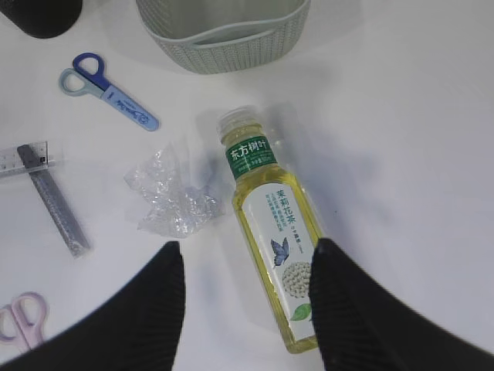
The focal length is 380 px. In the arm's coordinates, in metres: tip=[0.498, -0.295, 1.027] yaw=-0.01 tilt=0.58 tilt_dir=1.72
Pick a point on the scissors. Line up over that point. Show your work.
Scissors: pixel (96, 85)
Spot straight below the gripper: (264, 236)
Offset right in the image ~ -0.178 m
Offset up in the image ~ 0.156 m
Image right, in the arm's axes = (cos(yaw), sin(yaw)) = (cos(-0.01), sin(-0.01)) = (1.000, -0.010)
Image up, in the arm's axes = (-sin(yaw), cos(yaw)) = (0.010, 1.000)
Move = offset right * image right + offset up * image up = -0.178 * (1.000, -0.010) + 0.156 * (0.010, 1.000) = (-0.176, 0.158) m
New position = tip + move = (0.498, -0.295) + (-0.176, 0.158) = (0.322, -0.137) m
Distance to move = sqrt((-0.176)**2 + 0.158**2) = 0.237 m
Already lined up (within 0.02 m)? 0.237 >= 0.02, so no
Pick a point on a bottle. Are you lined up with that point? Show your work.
Bottle: pixel (276, 219)
Spot straight below the gripper: (264, 236)
Offset right in the image ~ 0.010 m
Offset up in the image ~ 0.012 m
Image right, in the arm's axes = (cos(yaw), sin(yaw)) = (cos(-0.01), sin(-0.01)) = (1.000, -0.010)
Image up, in the arm's axes = (-sin(yaw), cos(yaw)) = (0.010, 1.000)
Move = offset right * image right + offset up * image up = 0.010 * (1.000, -0.010) + 0.012 * (0.010, 1.000) = (0.010, 0.012) m
New position = tip + move = (0.498, -0.295) + (0.010, 0.012) = (0.508, -0.283) m
Distance to move = sqrt(0.010**2 + 0.012**2) = 0.016 m
Lined up (within 0.02 m)? 0.016 < 0.02, so yes
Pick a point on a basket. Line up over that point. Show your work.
Basket: pixel (210, 36)
Spot straight below the gripper: (264, 236)
Offset right in the image ~ -0.040 m
Offset up in the image ~ 0.157 m
Image right, in the arm's axes = (cos(yaw), sin(yaw)) = (cos(-0.01), sin(-0.01)) = (1.000, -0.010)
Image up, in the arm's axes = (-sin(yaw), cos(yaw)) = (0.010, 1.000)
Move = offset right * image right + offset up * image up = -0.040 * (1.000, -0.010) + 0.157 * (0.010, 1.000) = (-0.038, 0.157) m
New position = tip + move = (0.498, -0.295) + (-0.038, 0.157) = (0.460, -0.138) m
Distance to move = sqrt((-0.038)**2 + 0.157**2) = 0.162 m
Already lined up (within 0.02 m)? 0.162 >= 0.02, so no
